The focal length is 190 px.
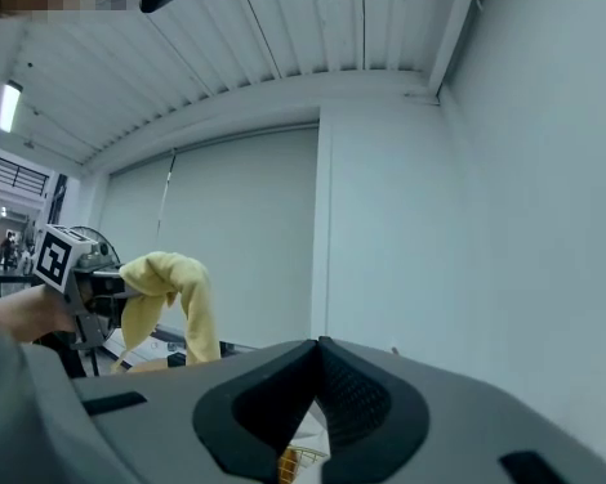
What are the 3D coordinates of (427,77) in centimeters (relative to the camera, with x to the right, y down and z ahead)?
(108.2, -150.5, 123.8)

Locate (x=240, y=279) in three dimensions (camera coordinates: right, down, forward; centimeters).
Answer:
(-52.8, 31.7, 160.0)

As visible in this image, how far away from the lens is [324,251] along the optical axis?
1.318 meters

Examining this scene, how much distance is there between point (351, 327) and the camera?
1183 mm

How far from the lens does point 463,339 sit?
93.8cm

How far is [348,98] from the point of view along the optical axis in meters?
1.514

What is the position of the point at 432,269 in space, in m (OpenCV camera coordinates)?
(0.833, 0.180, 1.091)

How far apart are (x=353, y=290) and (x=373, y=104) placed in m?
1.565

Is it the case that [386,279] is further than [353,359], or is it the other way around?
[386,279]

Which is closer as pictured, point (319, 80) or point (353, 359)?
point (353, 359)

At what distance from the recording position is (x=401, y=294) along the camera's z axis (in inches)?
44.37

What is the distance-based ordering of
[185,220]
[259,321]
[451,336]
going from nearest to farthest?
1. [451,336]
2. [259,321]
3. [185,220]

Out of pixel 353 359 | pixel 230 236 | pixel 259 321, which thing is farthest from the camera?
pixel 230 236

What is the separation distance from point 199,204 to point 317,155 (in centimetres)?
130.0

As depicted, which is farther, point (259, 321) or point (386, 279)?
point (259, 321)

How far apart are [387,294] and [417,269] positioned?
0.252 meters

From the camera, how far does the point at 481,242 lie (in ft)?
3.018

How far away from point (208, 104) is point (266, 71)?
2.529 feet

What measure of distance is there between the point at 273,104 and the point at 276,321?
6.174 feet

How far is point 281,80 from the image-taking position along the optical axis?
1610mm

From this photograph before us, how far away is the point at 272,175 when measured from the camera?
1.713 meters

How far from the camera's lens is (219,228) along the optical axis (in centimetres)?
176.5

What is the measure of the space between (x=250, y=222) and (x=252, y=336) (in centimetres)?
96.1
